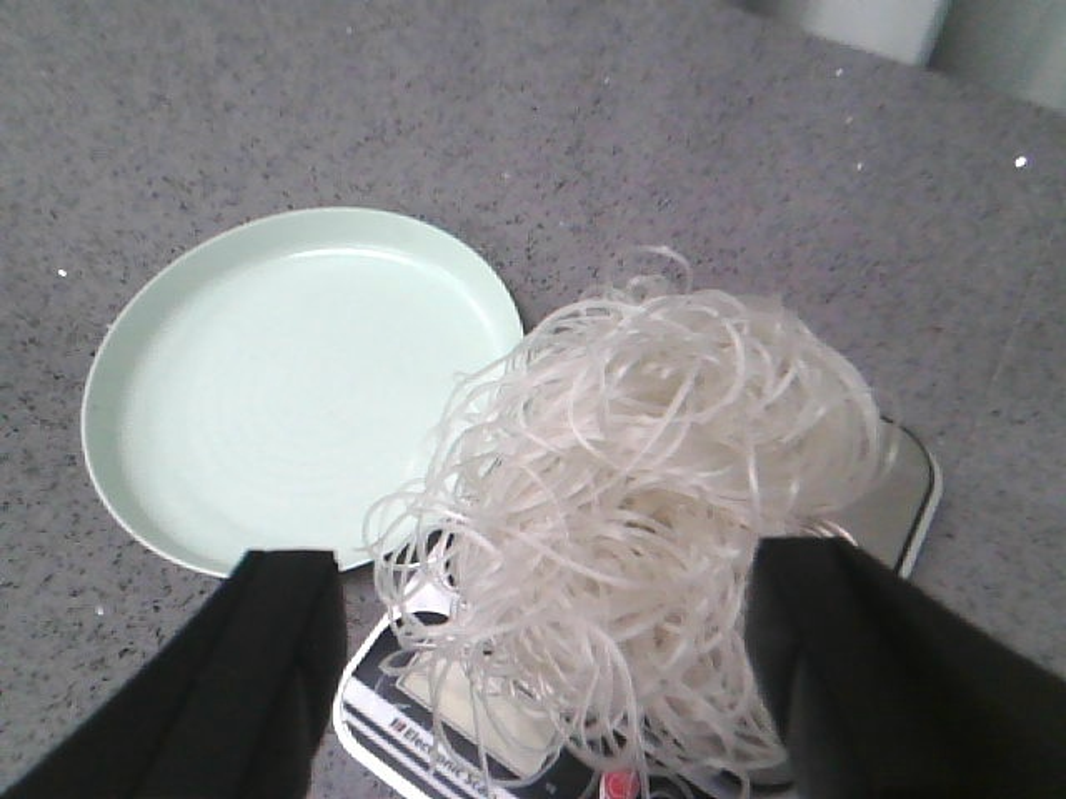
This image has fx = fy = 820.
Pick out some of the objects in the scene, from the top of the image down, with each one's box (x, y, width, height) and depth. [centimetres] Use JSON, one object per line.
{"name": "pale green plate", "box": [82, 208, 439, 368], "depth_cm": 36.4}
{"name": "white tangled string bundle", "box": [368, 280, 521, 516], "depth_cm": 23.3}
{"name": "black and silver kitchen scale", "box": [333, 428, 610, 371], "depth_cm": 27.3}

